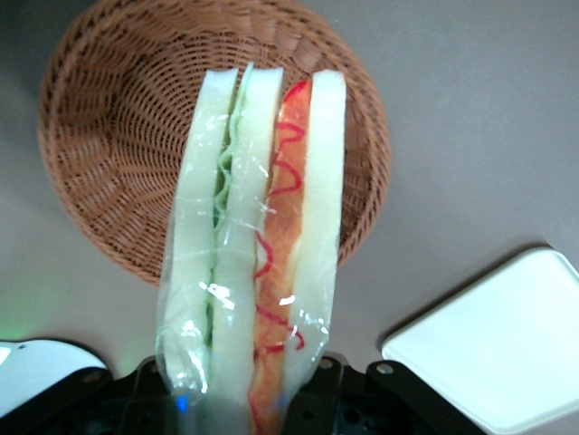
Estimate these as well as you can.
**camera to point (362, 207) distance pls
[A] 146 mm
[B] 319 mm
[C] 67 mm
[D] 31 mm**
[B]

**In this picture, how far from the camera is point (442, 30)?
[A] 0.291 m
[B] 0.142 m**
[A]

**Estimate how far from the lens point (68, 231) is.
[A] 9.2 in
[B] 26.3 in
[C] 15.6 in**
[C]

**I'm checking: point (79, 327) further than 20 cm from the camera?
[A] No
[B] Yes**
[B]

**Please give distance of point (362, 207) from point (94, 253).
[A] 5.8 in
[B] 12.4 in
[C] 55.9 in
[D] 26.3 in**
[B]

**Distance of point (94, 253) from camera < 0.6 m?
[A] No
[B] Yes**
[B]

